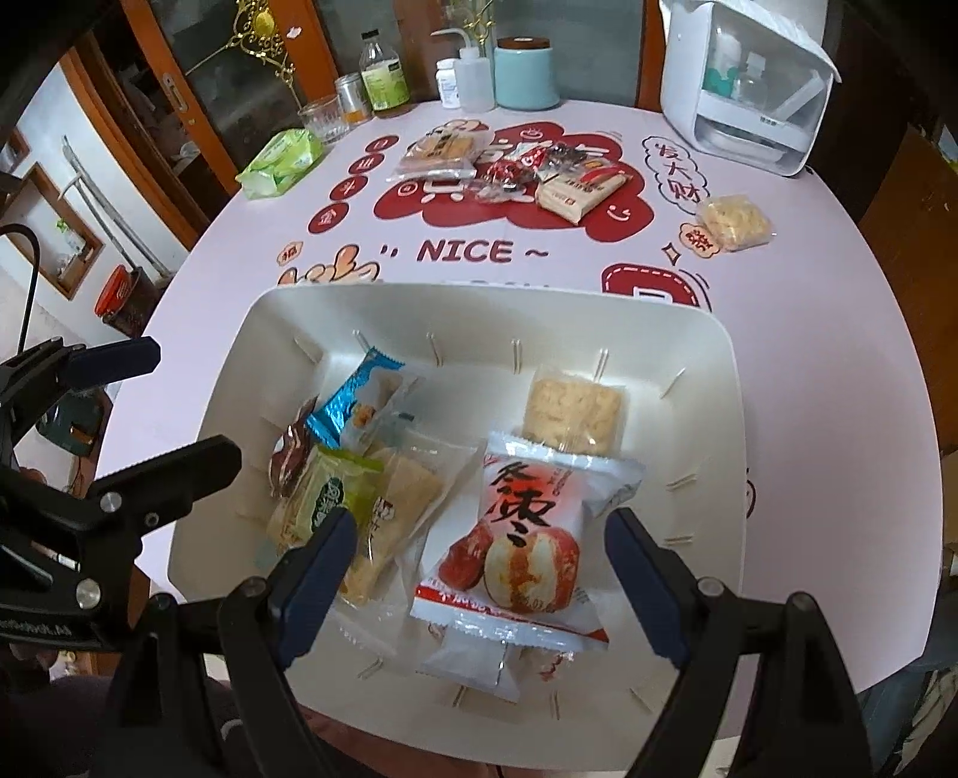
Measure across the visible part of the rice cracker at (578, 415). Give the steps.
Physical size ≈ 6.5 cm
Edge pixels: (526, 405), (623, 424)
Size in the image = √((623 − 526)² + (424 − 405)²) = 99 px
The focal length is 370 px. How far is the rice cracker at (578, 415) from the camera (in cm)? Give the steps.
Depth = focal length × physical size ÷ size in the image = 370 × 6.5 ÷ 99 = 24.3 cm
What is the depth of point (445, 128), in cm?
45.6
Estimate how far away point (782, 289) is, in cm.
27.8
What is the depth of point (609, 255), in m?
0.311
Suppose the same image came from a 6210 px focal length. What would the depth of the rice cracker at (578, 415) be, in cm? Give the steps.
Depth = focal length × physical size ÷ size in the image = 6210 × 6.5 ÷ 99 = 407.7 cm
